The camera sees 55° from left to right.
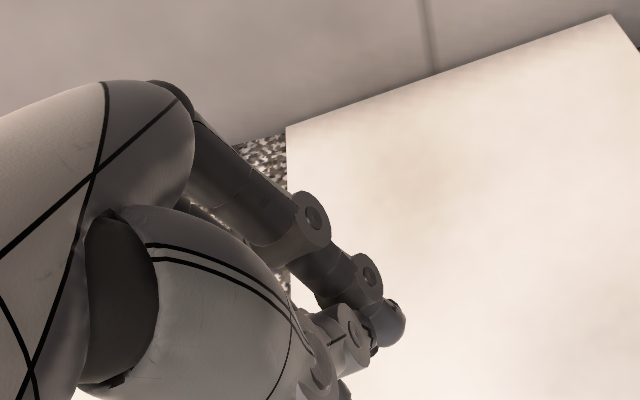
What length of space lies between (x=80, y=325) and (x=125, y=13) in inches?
15.42

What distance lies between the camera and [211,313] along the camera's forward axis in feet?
0.296

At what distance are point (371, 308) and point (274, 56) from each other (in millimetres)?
313

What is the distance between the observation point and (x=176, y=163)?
0.377 ft

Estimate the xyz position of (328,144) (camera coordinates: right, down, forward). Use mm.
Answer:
(7, -43, 469)

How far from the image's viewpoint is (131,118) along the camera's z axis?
10.8 centimetres

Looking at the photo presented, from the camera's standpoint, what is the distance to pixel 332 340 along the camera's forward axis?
14.4 cm

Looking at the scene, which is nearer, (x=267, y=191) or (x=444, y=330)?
(x=267, y=191)

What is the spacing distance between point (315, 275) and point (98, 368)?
0.299ft

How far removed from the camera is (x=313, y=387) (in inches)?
4.67

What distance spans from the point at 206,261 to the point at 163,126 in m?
0.035

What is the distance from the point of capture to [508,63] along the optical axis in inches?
17.72

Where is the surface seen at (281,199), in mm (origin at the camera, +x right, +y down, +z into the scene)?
(-10, 0, 157)

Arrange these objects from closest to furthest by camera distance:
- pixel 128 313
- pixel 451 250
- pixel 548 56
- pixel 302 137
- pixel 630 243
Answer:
pixel 128 313 → pixel 630 243 → pixel 451 250 → pixel 548 56 → pixel 302 137

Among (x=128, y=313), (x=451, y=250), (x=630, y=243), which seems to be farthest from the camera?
(x=451, y=250)

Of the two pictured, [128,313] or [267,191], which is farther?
[267,191]

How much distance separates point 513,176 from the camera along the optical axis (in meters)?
0.383

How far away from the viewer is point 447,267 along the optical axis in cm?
36.0

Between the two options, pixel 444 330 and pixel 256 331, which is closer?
pixel 256 331

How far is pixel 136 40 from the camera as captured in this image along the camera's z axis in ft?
1.439

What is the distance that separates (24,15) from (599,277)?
40.1 cm

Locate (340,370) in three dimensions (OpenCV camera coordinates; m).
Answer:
(0.005, 0.042, 0.152)
